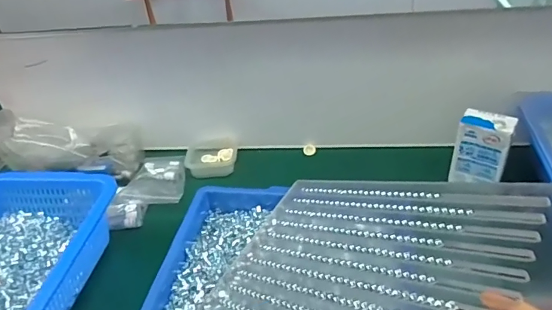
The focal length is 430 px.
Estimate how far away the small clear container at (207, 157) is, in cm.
69.9
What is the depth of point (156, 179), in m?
0.67
